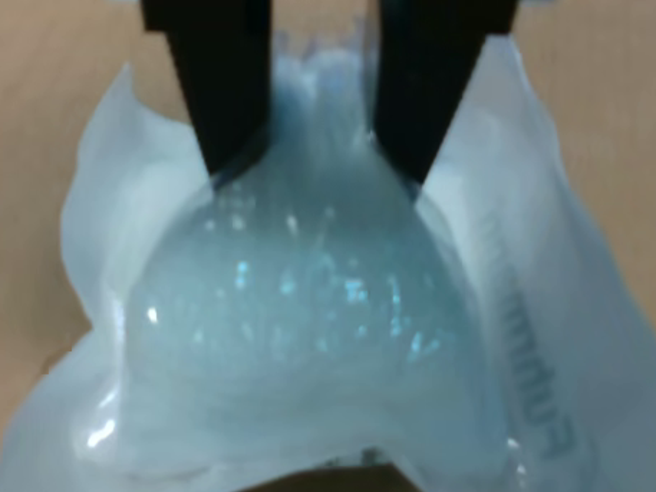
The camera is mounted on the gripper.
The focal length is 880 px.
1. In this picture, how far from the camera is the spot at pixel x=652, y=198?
Roughly 14.2 cm
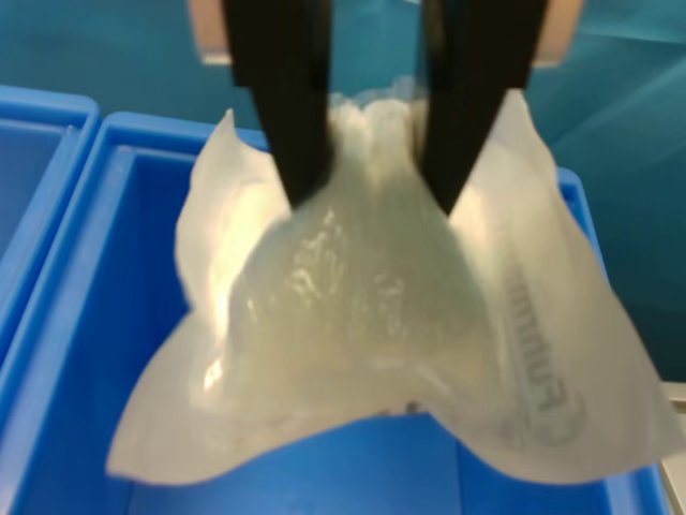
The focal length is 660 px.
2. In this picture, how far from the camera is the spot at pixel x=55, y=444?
Roughly 15.4 cm
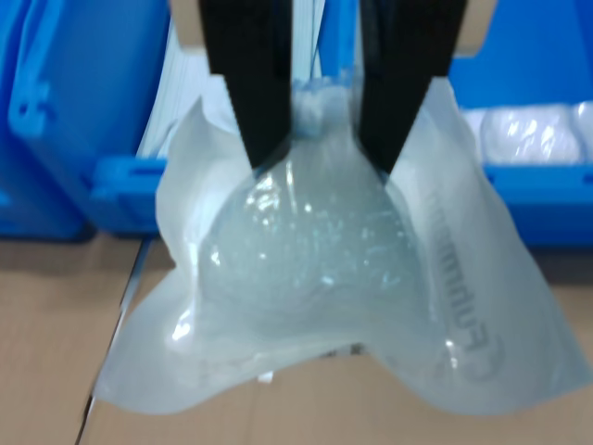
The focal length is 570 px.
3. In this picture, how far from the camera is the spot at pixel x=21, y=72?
Roughly 25.1 cm
